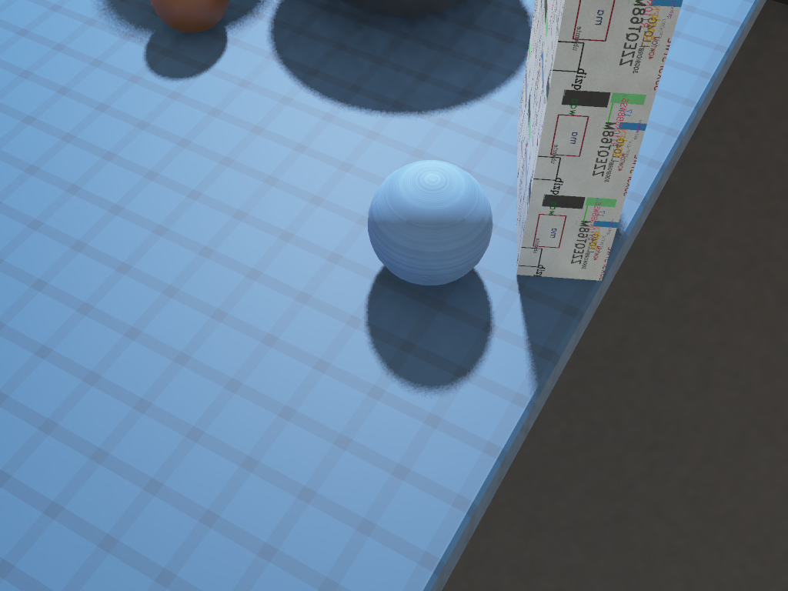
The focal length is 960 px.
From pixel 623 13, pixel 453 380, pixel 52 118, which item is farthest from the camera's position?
pixel 52 118

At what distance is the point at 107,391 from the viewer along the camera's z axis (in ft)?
1.26

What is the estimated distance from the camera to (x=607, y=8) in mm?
313

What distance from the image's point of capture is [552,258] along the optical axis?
41.3cm

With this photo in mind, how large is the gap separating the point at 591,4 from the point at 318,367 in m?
0.18

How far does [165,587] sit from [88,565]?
0.097 ft

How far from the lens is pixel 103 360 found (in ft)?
1.29

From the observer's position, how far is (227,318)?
40.8cm

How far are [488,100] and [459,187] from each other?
12.5 centimetres

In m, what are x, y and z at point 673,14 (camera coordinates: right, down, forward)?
(0.091, -0.092, 0.312)

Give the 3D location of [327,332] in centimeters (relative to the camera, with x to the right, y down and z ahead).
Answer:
(-2.8, 1.5, 40.5)

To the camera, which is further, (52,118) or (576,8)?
(52,118)

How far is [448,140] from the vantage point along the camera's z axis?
477mm

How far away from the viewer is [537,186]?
37.9 centimetres

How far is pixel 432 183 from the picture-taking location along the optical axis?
15.15 inches

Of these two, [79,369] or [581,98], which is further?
[79,369]

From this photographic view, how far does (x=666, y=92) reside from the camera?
501 mm

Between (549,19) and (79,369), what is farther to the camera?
(79,369)

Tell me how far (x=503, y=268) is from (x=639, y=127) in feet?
0.33

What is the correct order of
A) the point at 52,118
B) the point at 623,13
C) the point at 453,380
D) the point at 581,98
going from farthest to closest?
the point at 52,118 > the point at 453,380 > the point at 581,98 > the point at 623,13

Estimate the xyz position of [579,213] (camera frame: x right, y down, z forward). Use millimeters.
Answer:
(75, -33, 390)

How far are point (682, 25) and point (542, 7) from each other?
18.2 cm

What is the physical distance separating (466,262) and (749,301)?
38.69 inches
